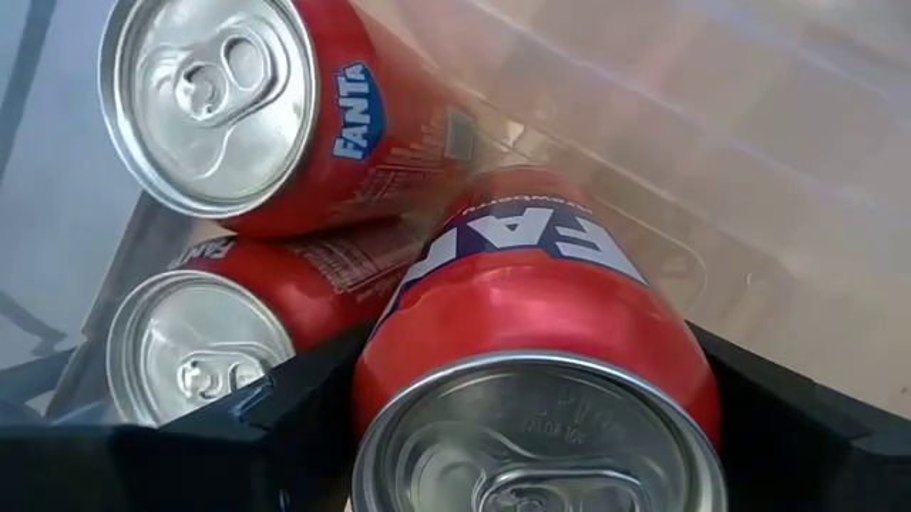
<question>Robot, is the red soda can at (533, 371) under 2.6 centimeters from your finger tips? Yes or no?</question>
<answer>no</answer>
